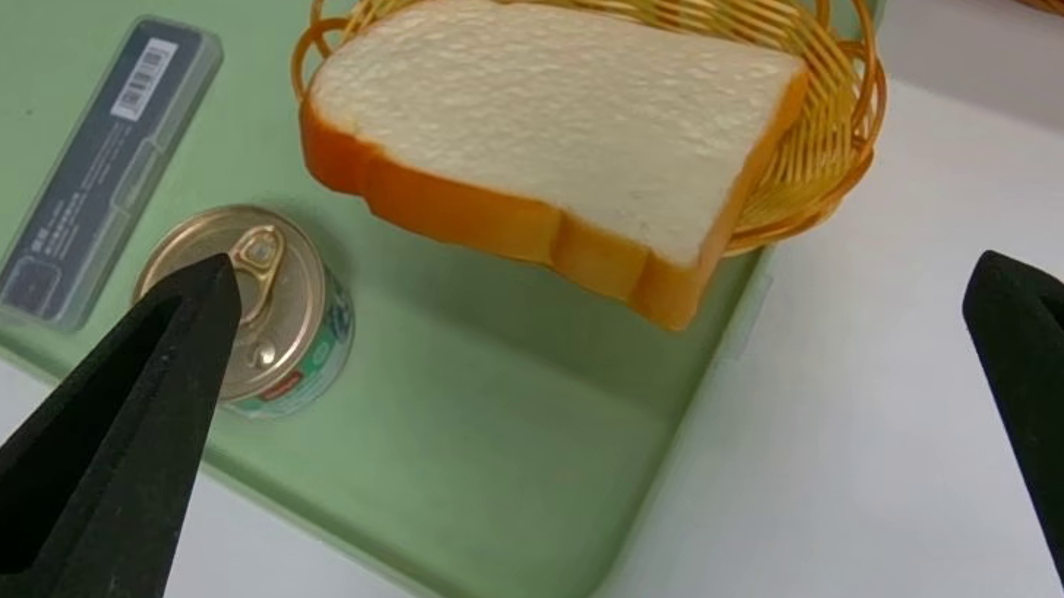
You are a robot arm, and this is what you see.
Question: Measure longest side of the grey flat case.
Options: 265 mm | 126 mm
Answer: 126 mm

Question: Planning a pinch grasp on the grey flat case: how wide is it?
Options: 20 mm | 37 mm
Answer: 37 mm

